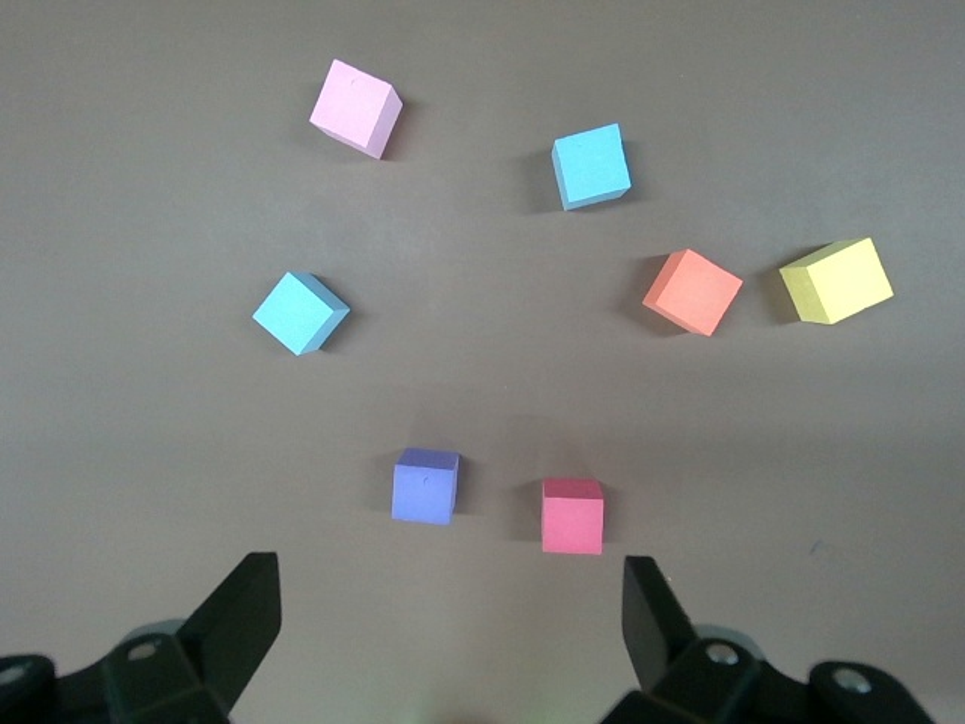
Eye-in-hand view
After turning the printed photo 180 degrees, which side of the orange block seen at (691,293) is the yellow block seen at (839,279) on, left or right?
left

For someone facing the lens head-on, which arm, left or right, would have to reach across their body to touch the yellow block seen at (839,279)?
right

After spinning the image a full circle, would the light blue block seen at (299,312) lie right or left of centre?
left

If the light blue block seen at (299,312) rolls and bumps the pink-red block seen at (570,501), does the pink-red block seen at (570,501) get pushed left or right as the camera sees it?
right

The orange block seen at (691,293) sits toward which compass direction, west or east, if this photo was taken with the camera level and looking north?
east

